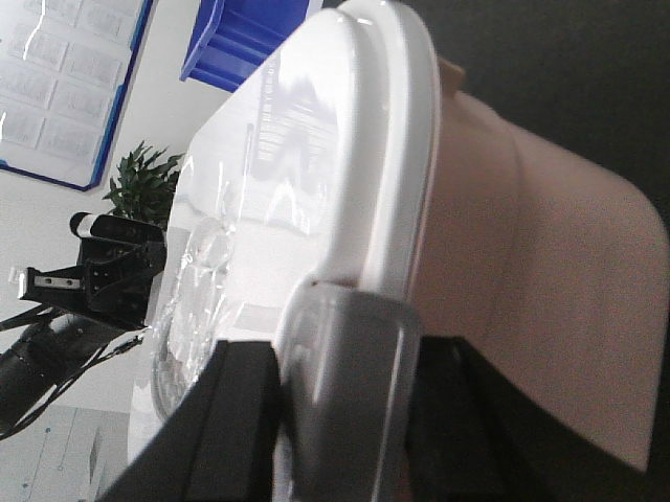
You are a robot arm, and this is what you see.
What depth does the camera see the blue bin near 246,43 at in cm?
The camera is 86.9 cm from the blue bin near 246,43.
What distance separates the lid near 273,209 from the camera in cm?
The camera is 14.9 cm from the lid near 273,209.
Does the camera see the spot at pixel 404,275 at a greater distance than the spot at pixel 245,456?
Yes.
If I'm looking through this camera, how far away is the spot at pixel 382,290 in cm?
It's roughly 10.5 cm from the lens.
